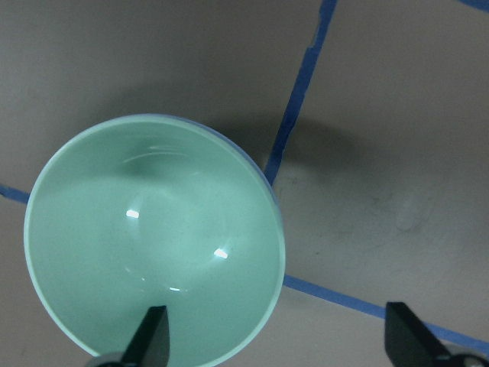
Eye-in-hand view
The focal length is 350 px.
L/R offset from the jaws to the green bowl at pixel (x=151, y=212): Left 8.5 centimetres
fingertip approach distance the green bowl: 10.9 centimetres
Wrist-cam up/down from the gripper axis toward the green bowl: Up
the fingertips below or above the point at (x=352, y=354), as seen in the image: Above
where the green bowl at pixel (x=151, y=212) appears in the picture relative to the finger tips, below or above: Above
